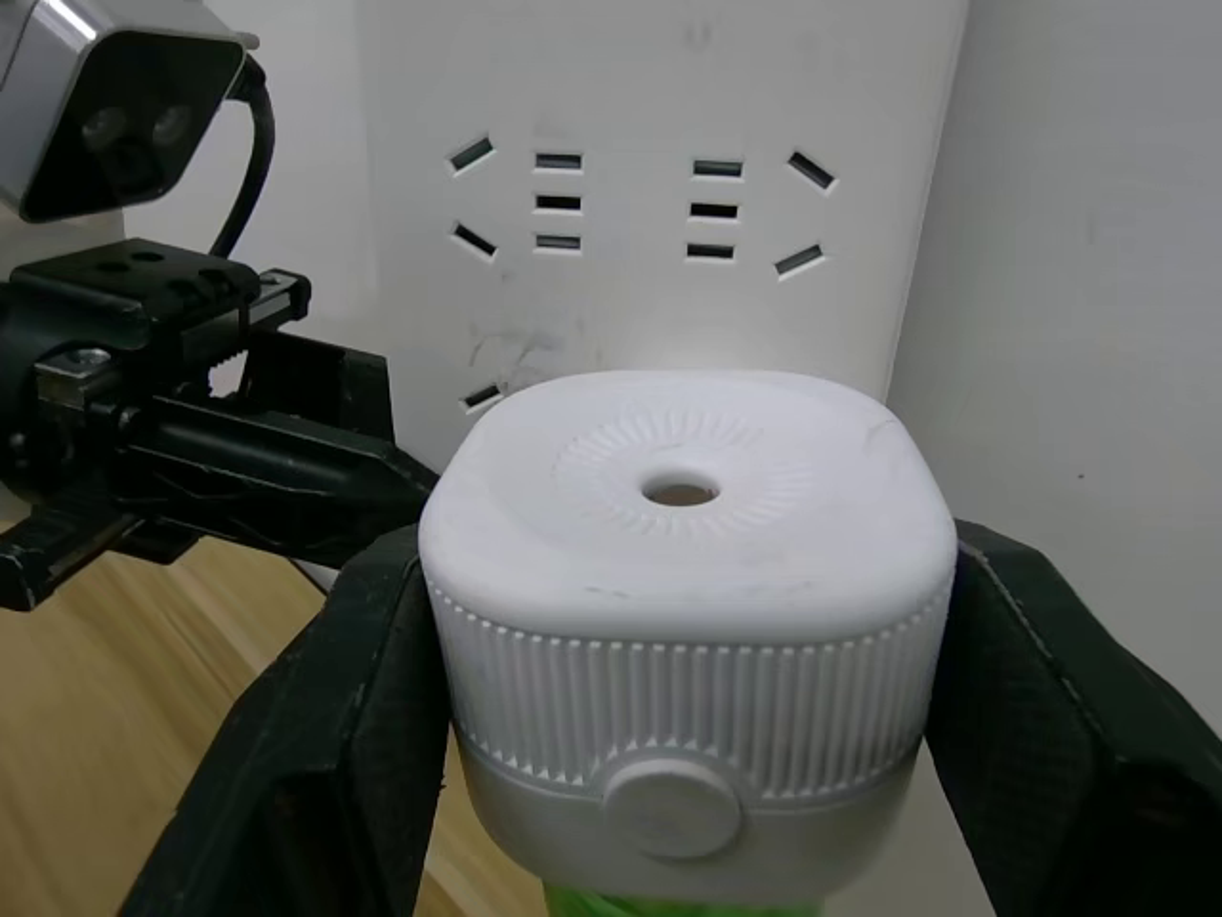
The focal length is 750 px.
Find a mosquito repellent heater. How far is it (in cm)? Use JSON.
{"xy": [682, 574], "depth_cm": 6.7}
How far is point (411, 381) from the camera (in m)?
0.12
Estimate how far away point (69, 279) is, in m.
0.14
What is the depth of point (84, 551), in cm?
13.1
